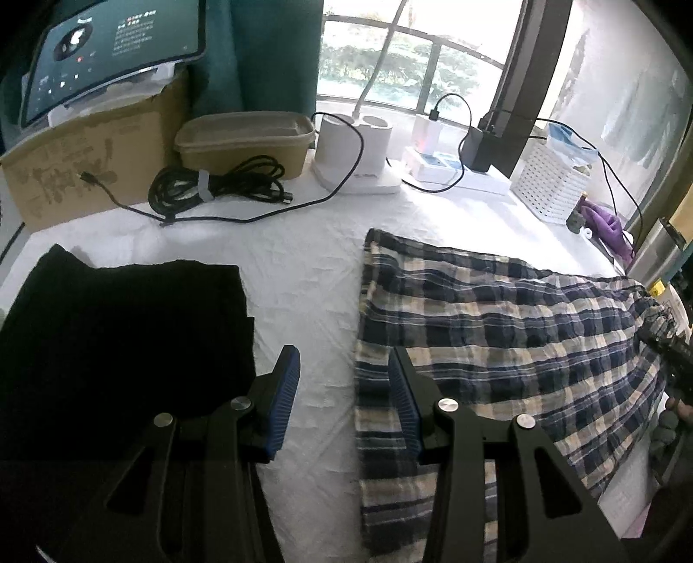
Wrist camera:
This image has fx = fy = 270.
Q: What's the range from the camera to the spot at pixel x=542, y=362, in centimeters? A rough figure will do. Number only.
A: 17
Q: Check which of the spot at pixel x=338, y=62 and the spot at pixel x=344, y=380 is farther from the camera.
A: spot at pixel x=338, y=62
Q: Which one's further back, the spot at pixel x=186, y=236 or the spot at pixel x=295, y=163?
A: spot at pixel x=295, y=163
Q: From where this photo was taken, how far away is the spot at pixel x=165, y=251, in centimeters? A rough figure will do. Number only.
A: 19
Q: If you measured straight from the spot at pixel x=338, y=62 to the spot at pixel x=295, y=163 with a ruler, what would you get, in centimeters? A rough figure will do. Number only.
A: 171
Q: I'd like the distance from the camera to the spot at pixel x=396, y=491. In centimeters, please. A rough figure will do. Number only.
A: 11
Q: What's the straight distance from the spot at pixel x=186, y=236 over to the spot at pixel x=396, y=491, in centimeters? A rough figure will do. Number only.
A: 25
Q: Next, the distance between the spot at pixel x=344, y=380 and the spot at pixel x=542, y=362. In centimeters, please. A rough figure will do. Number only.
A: 16
